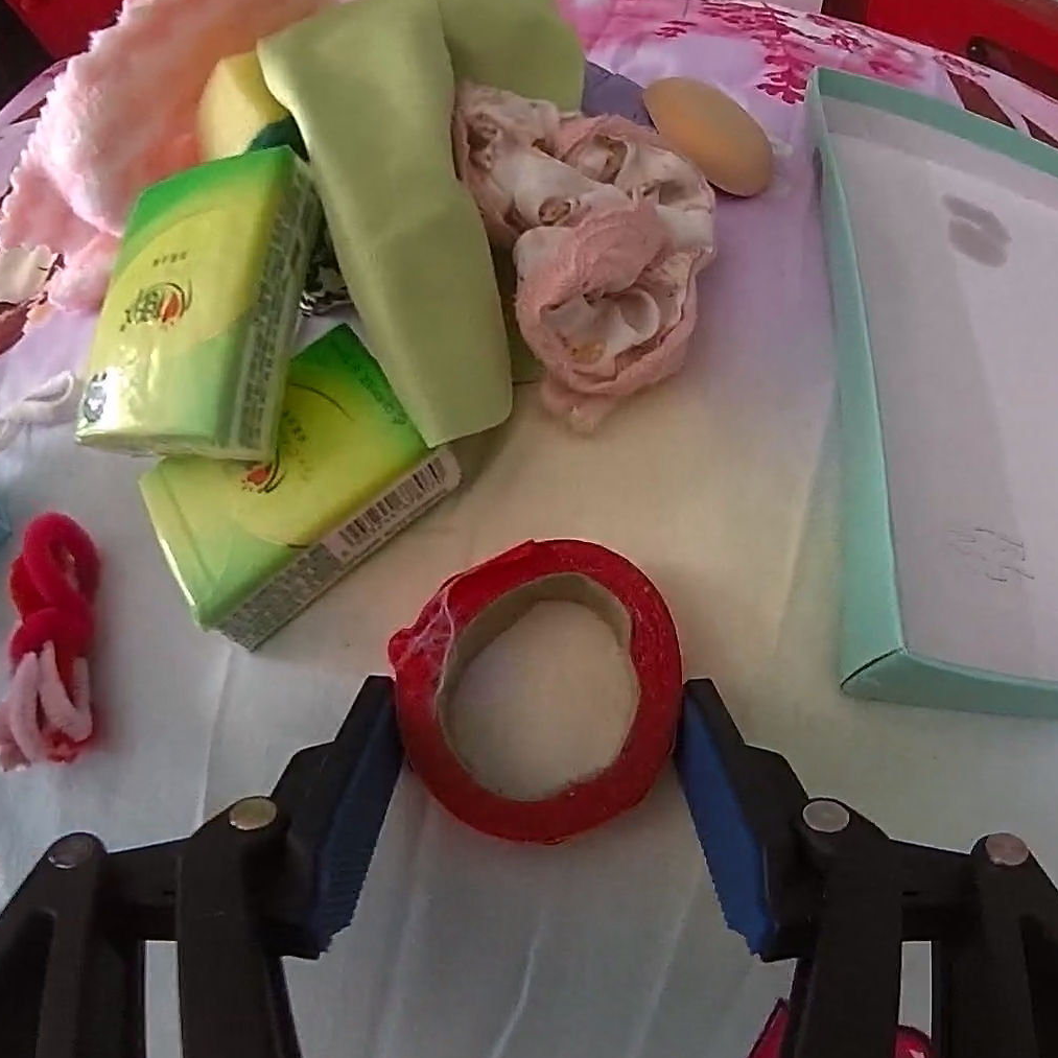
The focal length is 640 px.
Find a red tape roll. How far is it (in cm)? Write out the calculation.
Pixel: (476, 604)
Opposite edges: (408, 753), (675, 632)
Size in pixels = √((675 − 408)² + (753 − 632)²) = 293 px
True size ≈ 5.3 cm
Distance from the camera = focal length × true size / size in pixels = 640 × 5.3 / 293 = 11.6 cm
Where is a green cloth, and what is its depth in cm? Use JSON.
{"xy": [366, 80], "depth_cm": 11.6}
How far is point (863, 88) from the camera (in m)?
0.19
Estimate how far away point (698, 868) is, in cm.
10.7
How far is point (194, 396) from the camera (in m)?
0.10
